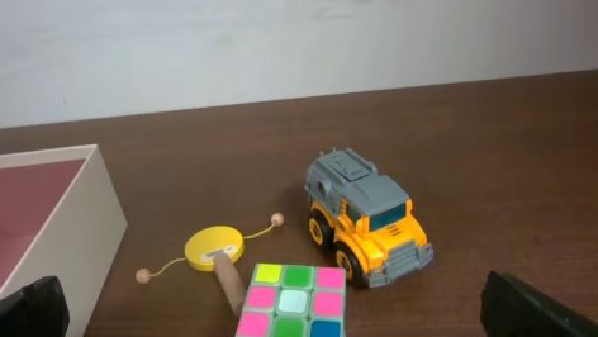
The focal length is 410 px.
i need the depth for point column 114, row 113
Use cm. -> 61.9 cm
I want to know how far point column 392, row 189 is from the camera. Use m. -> 0.304 m
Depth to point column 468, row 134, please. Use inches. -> 19.4 in
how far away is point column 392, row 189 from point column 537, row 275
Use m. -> 0.123 m
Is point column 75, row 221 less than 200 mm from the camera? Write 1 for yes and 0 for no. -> 0
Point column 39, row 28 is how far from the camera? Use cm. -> 54.3 cm
